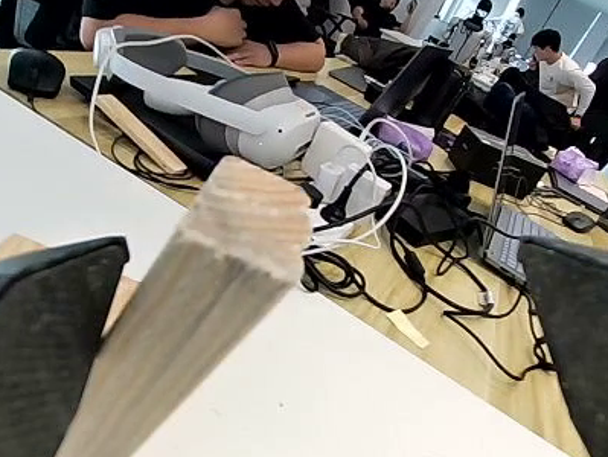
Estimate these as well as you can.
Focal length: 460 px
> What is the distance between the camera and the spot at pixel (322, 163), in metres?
0.596m.
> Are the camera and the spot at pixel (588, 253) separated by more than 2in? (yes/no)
Yes.
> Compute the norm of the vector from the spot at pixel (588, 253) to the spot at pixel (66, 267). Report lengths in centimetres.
8.6cm.
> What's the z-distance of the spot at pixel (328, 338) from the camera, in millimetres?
415mm.
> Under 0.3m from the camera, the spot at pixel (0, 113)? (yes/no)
No.
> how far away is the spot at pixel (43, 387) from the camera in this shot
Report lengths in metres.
0.072m.
